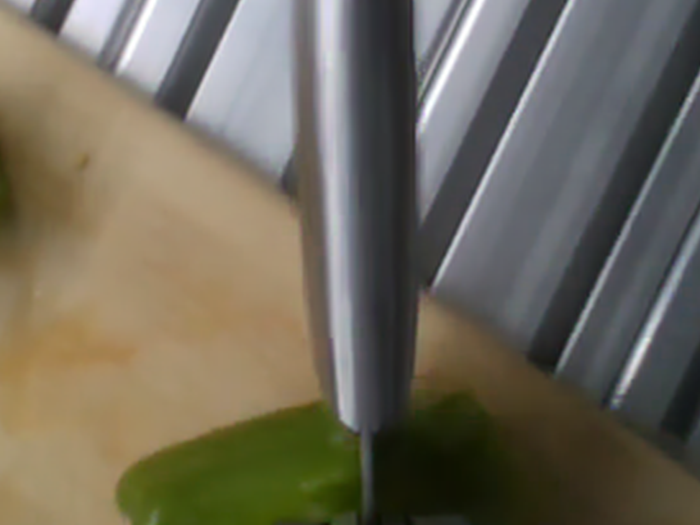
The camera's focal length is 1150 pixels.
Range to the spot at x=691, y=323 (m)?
0.305 m or so.
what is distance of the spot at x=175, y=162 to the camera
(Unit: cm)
Close to 29.1 cm.
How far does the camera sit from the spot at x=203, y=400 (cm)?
Roughly 29.3 cm.
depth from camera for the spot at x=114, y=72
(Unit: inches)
12.2 in from the camera.
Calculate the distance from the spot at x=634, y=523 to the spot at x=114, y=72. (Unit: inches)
Best guess: 7.1 in.
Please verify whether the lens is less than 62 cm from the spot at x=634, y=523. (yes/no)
yes
